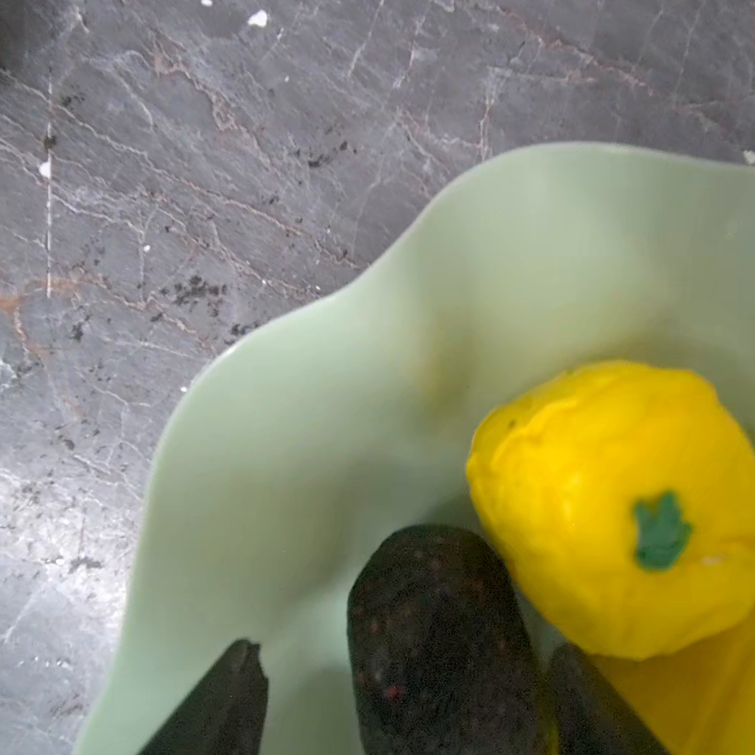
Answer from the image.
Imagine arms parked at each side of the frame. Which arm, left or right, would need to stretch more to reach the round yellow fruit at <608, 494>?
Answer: Left
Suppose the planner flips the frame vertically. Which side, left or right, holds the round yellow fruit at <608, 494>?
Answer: Right
